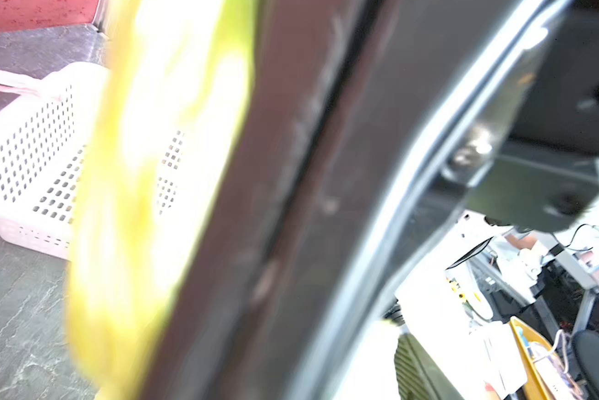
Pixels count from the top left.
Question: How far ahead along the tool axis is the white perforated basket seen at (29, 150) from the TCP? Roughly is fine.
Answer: approx. 0.27 m

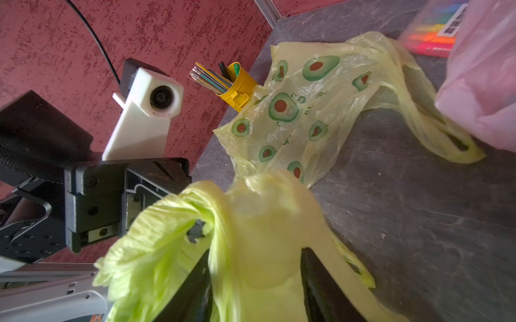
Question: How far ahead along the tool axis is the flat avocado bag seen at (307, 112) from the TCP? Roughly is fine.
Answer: approx. 0.31 m

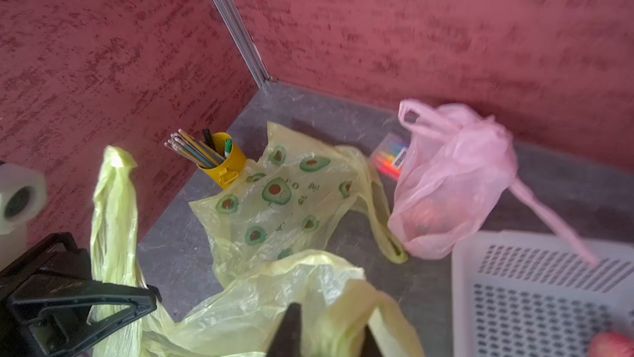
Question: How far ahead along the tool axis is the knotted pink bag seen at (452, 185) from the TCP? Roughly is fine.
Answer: approx. 0.27 m

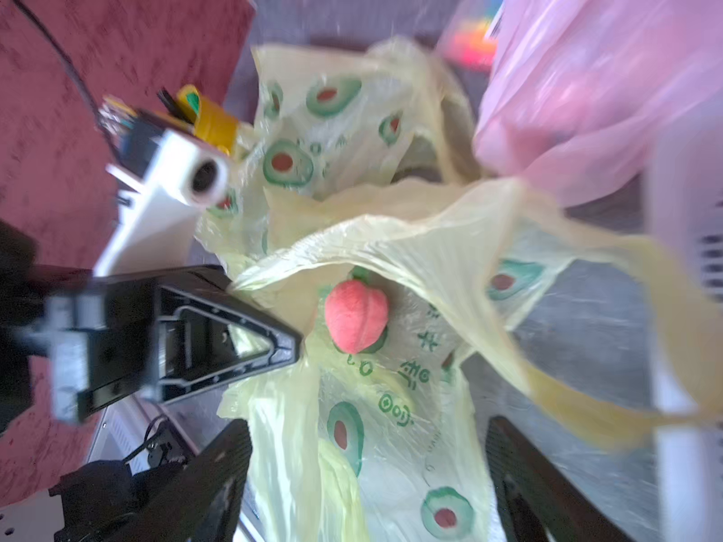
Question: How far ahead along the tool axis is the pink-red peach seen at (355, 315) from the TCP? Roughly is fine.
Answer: approx. 0.16 m

